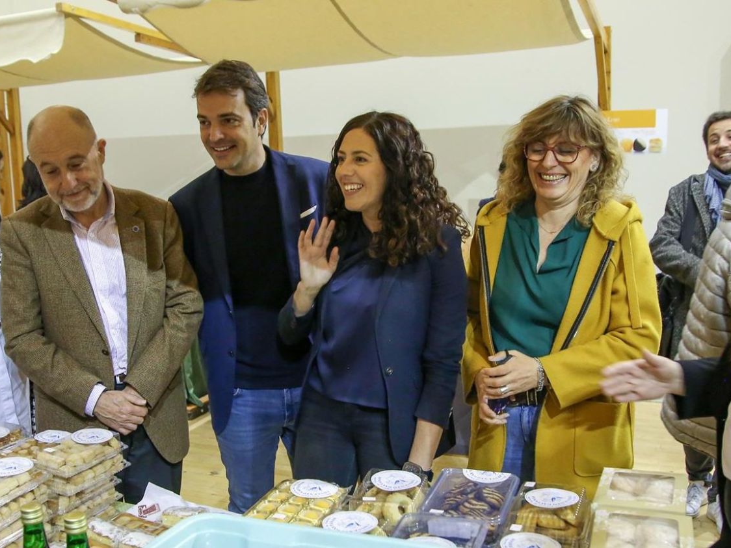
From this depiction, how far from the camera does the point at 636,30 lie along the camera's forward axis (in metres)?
5.18

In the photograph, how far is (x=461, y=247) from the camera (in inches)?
79.8

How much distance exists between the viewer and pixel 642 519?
1.35m

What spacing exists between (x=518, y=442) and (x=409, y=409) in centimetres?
35

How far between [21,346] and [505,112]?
4.34m

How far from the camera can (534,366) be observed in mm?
1929

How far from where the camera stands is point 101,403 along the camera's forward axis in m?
2.00

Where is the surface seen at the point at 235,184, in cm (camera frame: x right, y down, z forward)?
(-41, -28, 231)

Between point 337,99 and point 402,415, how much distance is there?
448 cm

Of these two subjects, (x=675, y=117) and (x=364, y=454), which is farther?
(x=675, y=117)

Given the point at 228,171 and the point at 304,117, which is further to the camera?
the point at 304,117

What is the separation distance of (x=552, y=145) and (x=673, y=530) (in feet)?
3.36

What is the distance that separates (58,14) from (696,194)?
3.22 meters

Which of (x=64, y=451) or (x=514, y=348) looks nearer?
(x=64, y=451)

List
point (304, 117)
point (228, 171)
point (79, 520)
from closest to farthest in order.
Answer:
point (79, 520), point (228, 171), point (304, 117)

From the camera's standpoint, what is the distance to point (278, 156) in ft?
7.68

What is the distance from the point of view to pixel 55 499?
5.16ft

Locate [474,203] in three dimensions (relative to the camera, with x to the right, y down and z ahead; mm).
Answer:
(837, -546, 5754)

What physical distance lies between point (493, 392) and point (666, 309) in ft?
7.74

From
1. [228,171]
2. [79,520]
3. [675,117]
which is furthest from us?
[675,117]

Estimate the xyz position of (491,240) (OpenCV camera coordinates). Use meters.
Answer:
(0.35, -0.09, 2.09)

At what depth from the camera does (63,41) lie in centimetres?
338

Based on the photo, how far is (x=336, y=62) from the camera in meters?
3.92
